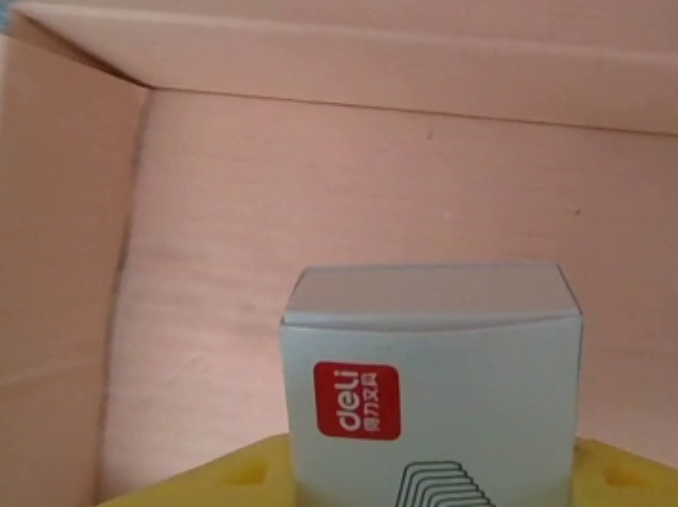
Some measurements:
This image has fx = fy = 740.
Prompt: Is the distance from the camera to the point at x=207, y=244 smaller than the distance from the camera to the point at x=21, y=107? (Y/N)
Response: N

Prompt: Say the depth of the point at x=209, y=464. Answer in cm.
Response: about 8.7 cm

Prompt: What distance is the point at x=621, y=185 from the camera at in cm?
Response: about 13.4 cm

